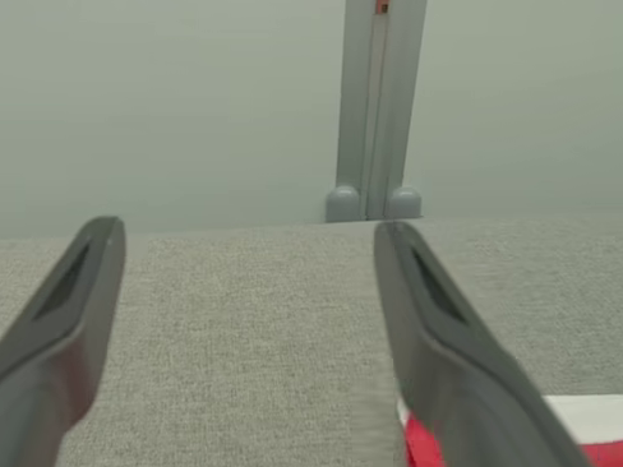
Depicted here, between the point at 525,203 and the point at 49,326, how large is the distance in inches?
29.48

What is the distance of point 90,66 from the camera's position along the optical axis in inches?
23.93

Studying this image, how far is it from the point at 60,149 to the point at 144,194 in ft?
0.345

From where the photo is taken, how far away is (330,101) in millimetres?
676

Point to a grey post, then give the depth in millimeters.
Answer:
[404,47], 651 millimeters

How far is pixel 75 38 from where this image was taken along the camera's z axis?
0.591 metres

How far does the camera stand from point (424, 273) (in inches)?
3.81

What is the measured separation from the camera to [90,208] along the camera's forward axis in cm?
68.4

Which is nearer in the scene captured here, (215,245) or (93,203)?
(215,245)

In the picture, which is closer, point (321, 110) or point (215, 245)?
point (215, 245)

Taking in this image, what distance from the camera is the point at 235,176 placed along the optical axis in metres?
0.701

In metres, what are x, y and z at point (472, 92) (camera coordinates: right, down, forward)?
(0.172, -0.153, 0.687)

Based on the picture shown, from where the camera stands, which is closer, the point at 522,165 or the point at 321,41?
the point at 321,41

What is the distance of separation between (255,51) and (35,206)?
0.303 m

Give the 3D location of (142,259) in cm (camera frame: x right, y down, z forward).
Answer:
(-10.2, 1.5, 36.8)

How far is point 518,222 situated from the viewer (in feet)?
1.422

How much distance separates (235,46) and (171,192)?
180 mm

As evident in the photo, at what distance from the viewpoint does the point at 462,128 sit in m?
0.709
